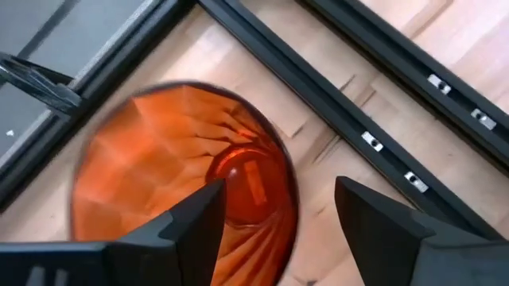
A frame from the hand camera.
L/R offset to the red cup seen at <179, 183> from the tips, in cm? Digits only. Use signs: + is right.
-7.7
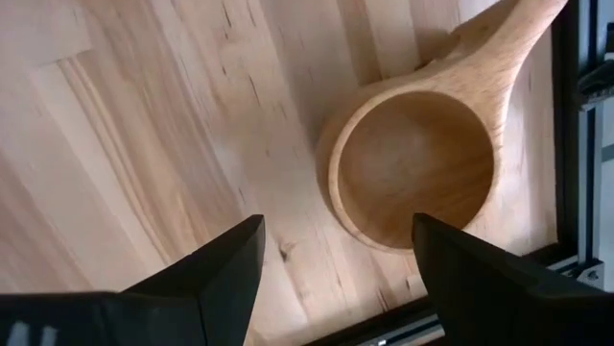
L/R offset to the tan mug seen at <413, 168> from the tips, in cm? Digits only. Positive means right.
5.5
